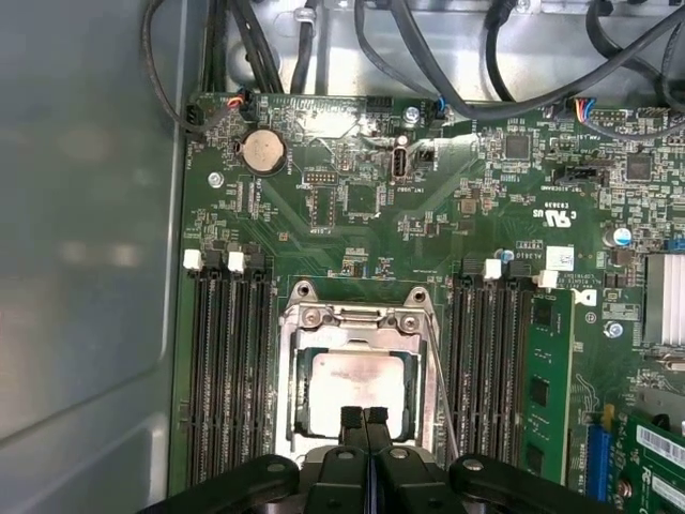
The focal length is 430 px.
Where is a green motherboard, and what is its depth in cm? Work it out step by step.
Position in the image: (381, 229)
Edge pixels: (179, 293), (644, 295)
Size in pixels = √((644 - 179)² + (295 - 293)²) = 465 px
True size ≈ 22.4 cm
Depth = focal length · true size / size in pixels = 430 · 22.4 / 465 = 20.7 cm
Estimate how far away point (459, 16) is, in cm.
21.9
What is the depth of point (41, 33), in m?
0.114
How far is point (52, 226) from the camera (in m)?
0.125
